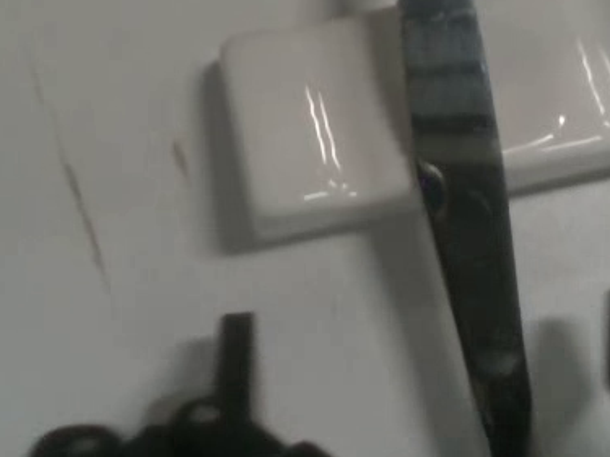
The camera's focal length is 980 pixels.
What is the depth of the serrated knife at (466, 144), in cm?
18.9
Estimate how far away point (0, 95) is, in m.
0.22
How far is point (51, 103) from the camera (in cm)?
21.9
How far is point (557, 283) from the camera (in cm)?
21.3
